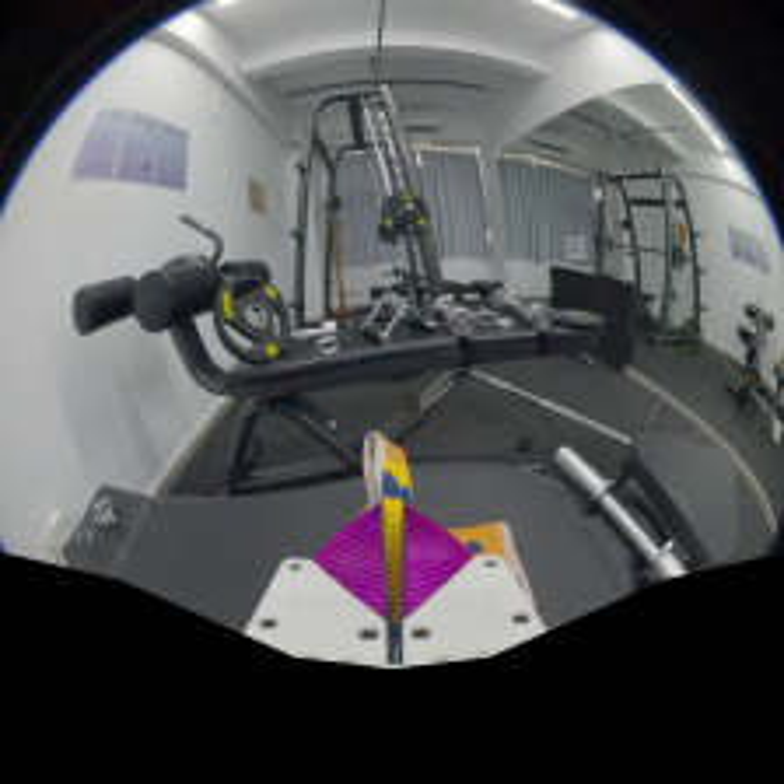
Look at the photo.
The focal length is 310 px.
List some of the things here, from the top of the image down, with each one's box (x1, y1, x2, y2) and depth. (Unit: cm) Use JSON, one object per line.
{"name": "grey curtain", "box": [416, 150, 490, 259], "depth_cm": 396.4}
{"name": "grey curtain", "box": [336, 154, 406, 266], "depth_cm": 380.9}
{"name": "grey curtain", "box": [500, 158, 595, 266], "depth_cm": 414.5}
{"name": "black weight plate", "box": [382, 192, 430, 238], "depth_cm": 181.8}
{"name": "black weight plate", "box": [214, 276, 290, 364], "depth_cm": 75.3}
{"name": "black weight plate", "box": [553, 308, 606, 332], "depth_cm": 79.7}
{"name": "black weight bench", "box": [172, 322, 598, 497], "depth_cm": 74.4}

